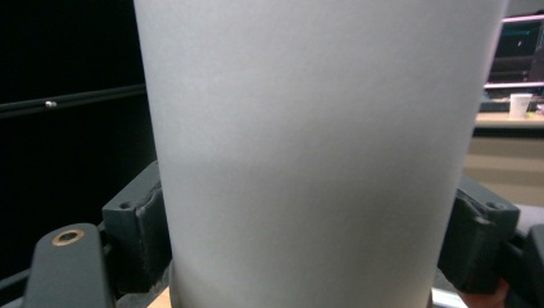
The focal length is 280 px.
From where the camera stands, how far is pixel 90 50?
99.8 cm

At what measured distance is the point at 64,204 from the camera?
0.960 meters

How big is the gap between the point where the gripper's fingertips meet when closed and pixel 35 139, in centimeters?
106.2

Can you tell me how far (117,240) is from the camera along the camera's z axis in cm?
6.6

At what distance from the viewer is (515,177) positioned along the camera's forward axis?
4.279 ft

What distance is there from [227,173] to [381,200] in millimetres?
28

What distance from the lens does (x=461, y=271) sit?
7.2cm

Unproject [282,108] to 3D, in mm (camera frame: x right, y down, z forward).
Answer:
(2, -7, 44)

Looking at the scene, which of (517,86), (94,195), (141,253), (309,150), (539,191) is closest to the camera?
(309,150)

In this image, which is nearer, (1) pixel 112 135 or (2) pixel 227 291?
(2) pixel 227 291

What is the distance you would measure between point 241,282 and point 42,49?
1134 millimetres

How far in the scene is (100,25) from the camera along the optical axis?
1.023m

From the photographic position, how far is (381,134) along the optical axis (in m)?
0.046

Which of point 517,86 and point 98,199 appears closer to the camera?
point 98,199

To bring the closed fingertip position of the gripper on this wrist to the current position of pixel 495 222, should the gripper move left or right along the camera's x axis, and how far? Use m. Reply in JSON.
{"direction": "right", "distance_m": 0.045}

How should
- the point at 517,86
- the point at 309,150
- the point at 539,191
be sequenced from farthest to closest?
the point at 517,86 → the point at 539,191 → the point at 309,150

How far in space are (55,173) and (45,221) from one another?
158 mm

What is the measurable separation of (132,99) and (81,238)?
125.0 centimetres

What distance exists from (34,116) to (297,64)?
1105 mm

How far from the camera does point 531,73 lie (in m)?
1.445

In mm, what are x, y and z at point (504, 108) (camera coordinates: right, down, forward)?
(1147, -222, 1356)

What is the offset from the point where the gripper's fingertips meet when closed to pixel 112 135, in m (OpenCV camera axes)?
(-0.637, -0.079, 0.986)

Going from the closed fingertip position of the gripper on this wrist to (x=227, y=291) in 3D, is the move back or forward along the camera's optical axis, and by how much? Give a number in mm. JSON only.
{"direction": "back", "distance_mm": 52}

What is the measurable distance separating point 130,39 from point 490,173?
1751 millimetres

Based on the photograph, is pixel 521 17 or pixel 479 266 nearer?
pixel 479 266

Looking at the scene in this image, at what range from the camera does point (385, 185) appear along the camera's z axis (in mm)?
50

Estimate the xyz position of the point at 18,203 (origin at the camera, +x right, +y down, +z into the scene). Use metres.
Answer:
(-0.769, 0.151, 0.844)
